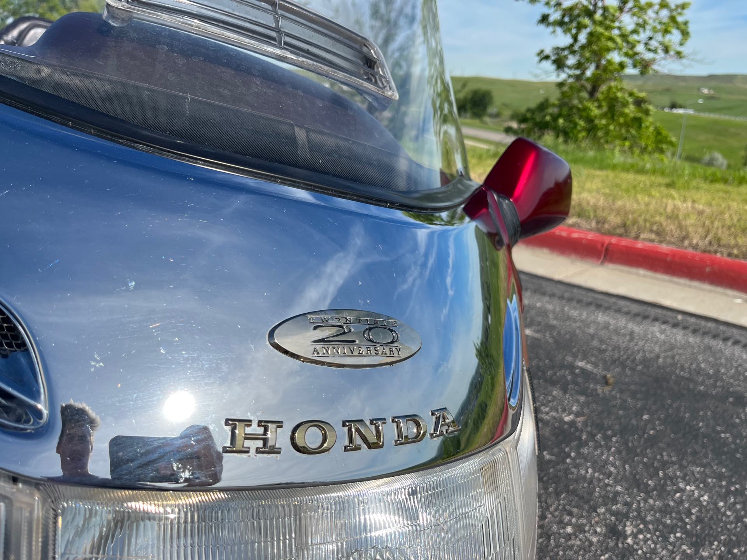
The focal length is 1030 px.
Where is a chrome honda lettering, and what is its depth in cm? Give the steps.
Position in the image: (328, 433)
Endpoints: (223, 447), (458, 426)
Apparent span = sqrt((458 - 223)^2 + (447 - 426)^2) = 236 px
Actual span: about 11.4 cm
Distance from the camera = focal length * actual span / apparent span = 1030 * 11.4 / 236 = 49.8 cm
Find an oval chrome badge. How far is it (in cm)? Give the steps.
Position in the image: (345, 339)
Endpoints: (267, 335), (420, 342)
Apparent span = sqrt((420 - 267)^2 + (342 - 335)^2) = 153 px
Actual span: about 7.8 cm
Distance from the camera = focal length * actual span / apparent span = 1030 * 7.8 / 153 = 52.5 cm
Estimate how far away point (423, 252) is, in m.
0.60
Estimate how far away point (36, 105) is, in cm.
58.5
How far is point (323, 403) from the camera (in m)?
0.50
